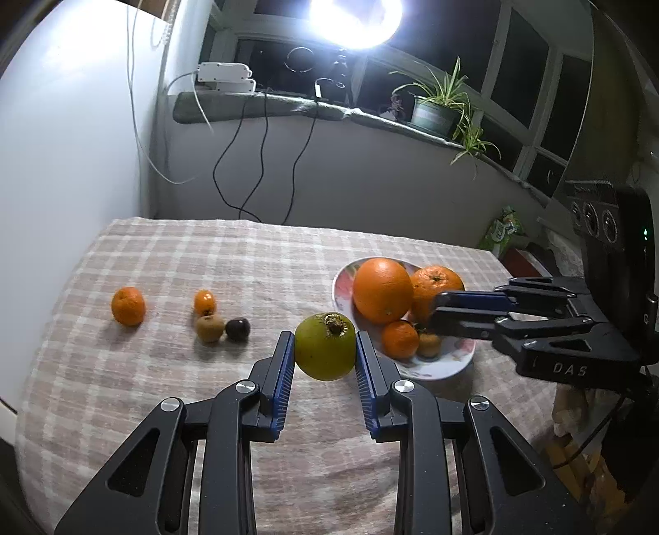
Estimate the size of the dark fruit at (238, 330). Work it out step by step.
Actual size ≈ 2.4 cm
Edges: (238, 317), (238, 343)
Size in the image = 343 - 317 = 26 px
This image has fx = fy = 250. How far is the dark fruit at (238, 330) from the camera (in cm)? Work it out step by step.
Distance from the camera = focal length · actual size / size in the image = 250 · 2.4 / 26 = 23.1 cm
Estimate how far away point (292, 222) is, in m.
0.724
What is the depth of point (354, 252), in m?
0.388
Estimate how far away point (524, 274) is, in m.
0.765
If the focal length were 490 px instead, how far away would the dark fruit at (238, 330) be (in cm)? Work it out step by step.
Distance from the camera = focal length · actual size / size in the image = 490 · 2.4 / 26 = 45.2 cm
